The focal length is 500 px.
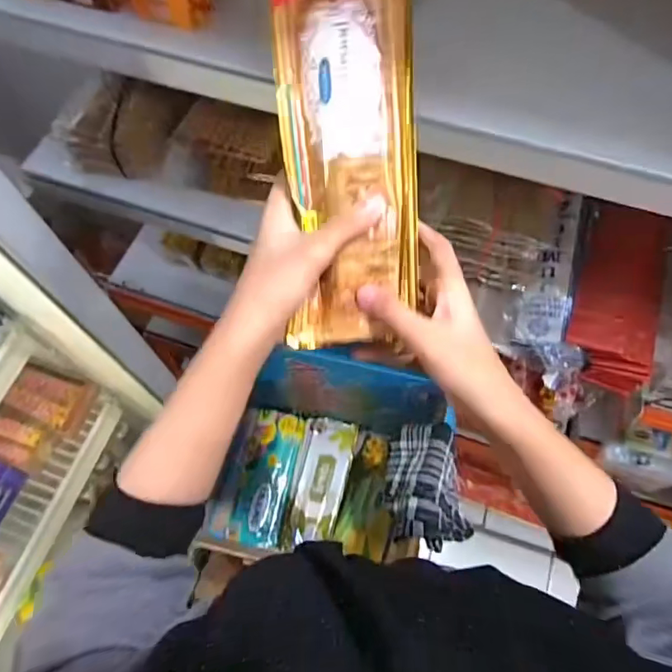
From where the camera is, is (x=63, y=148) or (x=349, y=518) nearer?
(x=63, y=148)

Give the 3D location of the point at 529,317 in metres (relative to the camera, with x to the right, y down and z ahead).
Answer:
(0.215, -0.021, 0.559)

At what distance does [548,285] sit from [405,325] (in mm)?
330

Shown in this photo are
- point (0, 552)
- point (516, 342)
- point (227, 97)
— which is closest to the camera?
point (227, 97)

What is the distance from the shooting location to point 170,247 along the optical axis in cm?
92.3

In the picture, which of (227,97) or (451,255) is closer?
(451,255)

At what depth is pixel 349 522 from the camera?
87.3cm

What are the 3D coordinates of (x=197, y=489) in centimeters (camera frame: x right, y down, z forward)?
(-9.2, 10.3, 33.7)

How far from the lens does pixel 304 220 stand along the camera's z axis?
327 mm

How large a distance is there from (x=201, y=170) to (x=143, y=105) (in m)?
0.103

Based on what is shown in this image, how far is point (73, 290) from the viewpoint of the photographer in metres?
0.496

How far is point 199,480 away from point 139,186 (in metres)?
0.497

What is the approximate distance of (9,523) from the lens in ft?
2.618

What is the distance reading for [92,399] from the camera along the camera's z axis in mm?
871

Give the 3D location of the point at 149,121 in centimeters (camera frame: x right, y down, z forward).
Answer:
(-24.1, -27.8, 65.4)

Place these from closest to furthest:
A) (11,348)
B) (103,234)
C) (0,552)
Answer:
(11,348) < (0,552) < (103,234)

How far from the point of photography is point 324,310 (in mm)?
339

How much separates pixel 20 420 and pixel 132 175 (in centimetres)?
44.4

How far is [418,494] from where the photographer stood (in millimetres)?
642

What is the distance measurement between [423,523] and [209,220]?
496mm

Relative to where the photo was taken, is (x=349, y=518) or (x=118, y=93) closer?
(x=118, y=93)

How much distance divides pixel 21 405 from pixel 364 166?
0.759 metres

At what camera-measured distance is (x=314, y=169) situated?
341 millimetres
